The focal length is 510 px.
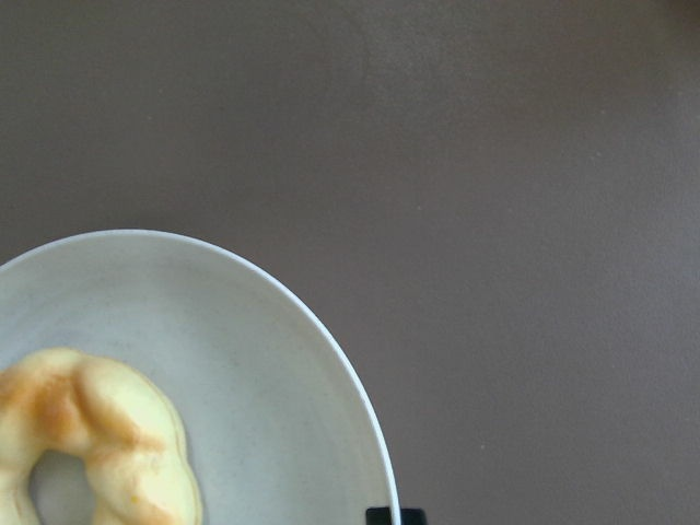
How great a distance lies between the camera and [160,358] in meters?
0.175

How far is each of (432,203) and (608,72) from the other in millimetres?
77

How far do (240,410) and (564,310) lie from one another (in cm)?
11.5

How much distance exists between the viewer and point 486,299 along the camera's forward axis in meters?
0.175

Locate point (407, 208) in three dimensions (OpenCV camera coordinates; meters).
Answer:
(0.020, -0.019, 0.182)

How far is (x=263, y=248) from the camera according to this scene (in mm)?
188

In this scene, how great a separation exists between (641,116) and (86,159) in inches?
8.20

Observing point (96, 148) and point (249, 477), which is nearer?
point (249, 477)

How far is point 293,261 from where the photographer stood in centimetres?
18.6

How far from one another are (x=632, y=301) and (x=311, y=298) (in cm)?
11.0

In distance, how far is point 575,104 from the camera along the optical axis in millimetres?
179

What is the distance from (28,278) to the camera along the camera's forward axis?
173 mm

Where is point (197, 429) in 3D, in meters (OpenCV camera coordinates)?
(-0.052, 0.057, 0.172)

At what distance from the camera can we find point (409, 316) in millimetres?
178

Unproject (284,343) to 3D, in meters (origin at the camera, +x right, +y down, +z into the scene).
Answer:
(-0.023, 0.028, 0.172)

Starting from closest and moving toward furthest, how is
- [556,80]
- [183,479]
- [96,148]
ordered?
[183,479], [556,80], [96,148]

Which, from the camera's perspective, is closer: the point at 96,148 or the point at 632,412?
the point at 632,412

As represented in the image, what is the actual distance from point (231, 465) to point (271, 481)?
0.015 m

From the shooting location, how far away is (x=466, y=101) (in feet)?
0.604

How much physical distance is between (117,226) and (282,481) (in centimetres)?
11.4

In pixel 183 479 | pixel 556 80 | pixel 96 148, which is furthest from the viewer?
pixel 96 148

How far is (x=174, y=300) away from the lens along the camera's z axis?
0.576 ft
